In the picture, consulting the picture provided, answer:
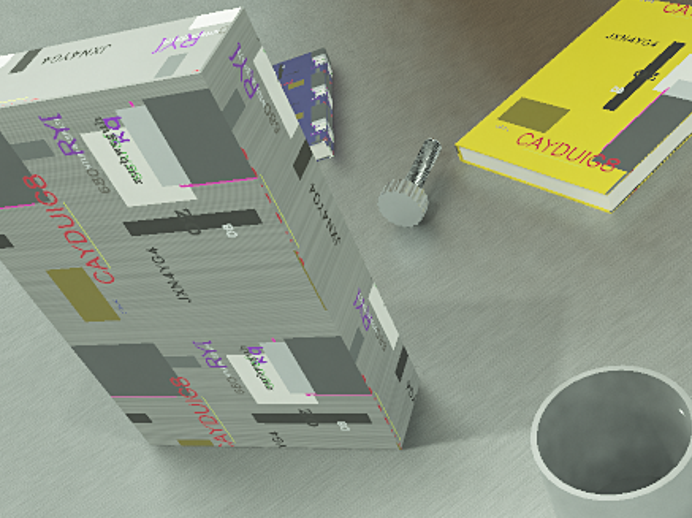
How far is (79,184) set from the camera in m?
0.504

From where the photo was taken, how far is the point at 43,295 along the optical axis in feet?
1.923

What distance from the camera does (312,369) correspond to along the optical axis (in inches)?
22.20

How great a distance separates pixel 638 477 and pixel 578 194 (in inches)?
10.00

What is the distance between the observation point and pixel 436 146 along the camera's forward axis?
79.3 centimetres

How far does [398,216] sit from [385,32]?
1.107 ft

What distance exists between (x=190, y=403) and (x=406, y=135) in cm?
35.0

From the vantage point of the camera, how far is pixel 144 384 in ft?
2.058

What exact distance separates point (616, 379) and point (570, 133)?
322mm

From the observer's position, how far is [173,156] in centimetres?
46.9

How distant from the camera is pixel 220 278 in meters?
0.526

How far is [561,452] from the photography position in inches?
19.11

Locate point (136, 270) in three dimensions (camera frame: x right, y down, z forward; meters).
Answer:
(-0.118, 0.006, 0.542)

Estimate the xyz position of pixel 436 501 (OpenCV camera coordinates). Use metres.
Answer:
(0.054, 0.144, 0.561)

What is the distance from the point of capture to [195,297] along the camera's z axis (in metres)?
0.545

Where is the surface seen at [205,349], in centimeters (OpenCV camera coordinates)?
(-8.5, 5.5, 58.0)
